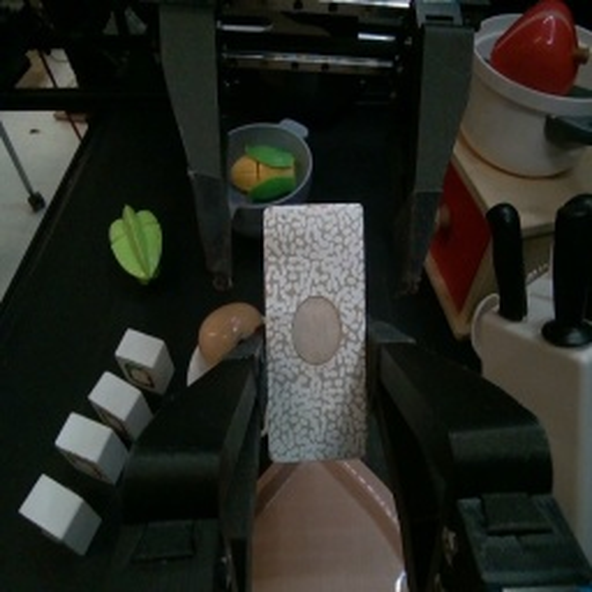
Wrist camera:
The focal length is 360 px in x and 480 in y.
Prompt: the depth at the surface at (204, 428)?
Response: Roughly 7.9 cm

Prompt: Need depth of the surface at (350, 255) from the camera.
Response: Roughly 12.7 cm

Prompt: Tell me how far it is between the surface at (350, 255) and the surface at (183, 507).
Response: Roughly 8.2 cm

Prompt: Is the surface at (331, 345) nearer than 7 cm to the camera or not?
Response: No

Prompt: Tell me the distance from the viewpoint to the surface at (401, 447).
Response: Roughly 11.2 cm

